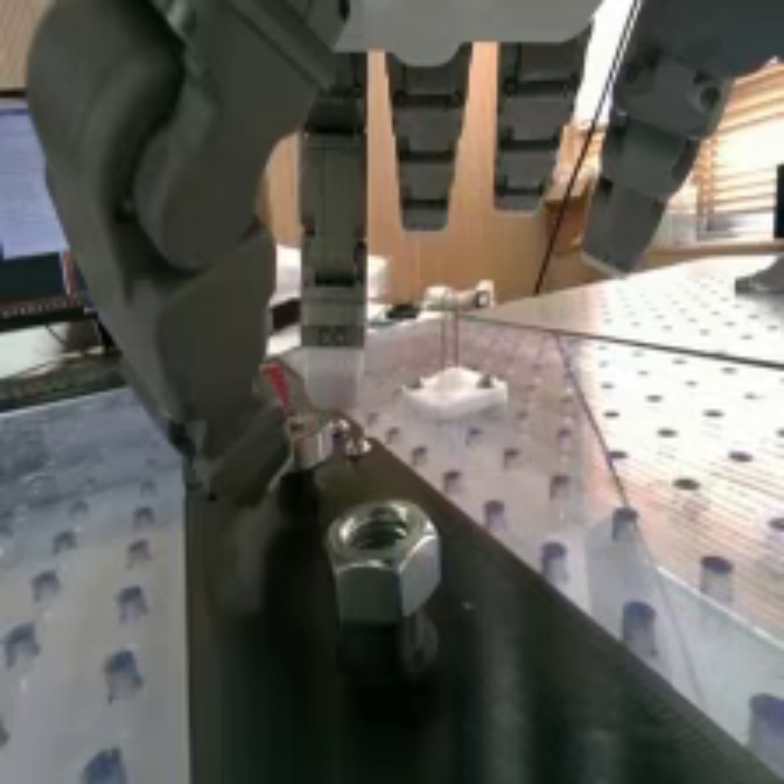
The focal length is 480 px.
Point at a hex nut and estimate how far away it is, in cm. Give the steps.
Location: (386, 558)
Endpoints: (330, 563), (439, 563)
Span in the image = 439 - 330 = 109 px
True span ≈ 1.8 cm
Distance = focal length × true span / span in the image = 480 × 1.8 / 109 = 7.9 cm
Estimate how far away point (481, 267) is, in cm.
307.0
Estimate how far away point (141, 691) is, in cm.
9.7
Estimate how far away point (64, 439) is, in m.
0.270
